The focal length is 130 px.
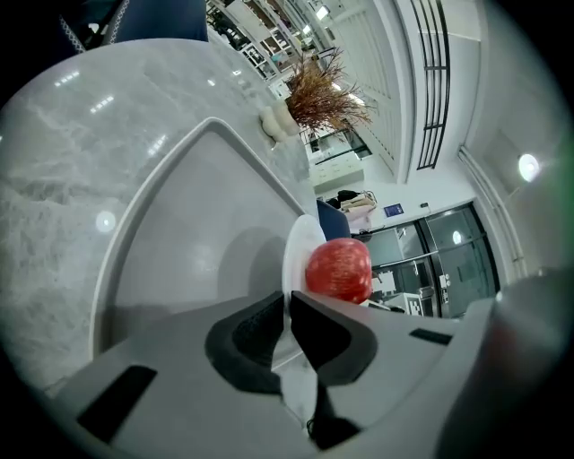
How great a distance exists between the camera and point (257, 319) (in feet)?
0.224

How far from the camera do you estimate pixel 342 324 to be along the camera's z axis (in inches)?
2.16

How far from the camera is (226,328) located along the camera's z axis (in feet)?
0.167

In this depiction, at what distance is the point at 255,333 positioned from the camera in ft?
0.214

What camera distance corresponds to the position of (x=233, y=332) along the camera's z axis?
50mm

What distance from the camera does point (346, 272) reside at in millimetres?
117

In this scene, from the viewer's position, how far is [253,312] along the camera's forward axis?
6.8cm

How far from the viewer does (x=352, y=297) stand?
0.115m
